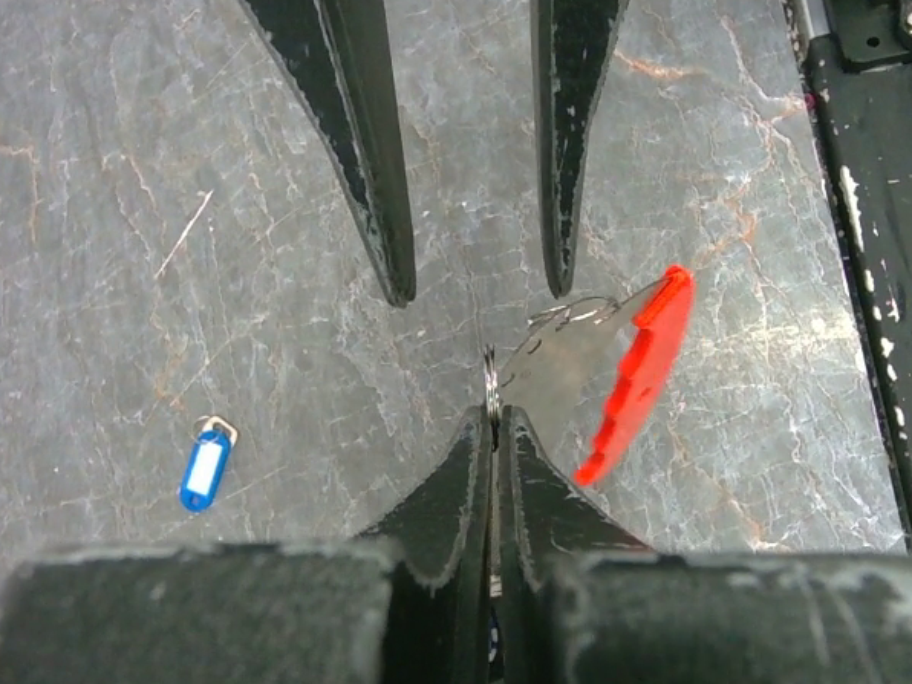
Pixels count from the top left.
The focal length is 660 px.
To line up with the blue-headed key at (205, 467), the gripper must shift left.
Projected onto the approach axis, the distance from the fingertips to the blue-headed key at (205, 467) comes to 11 centimetres.
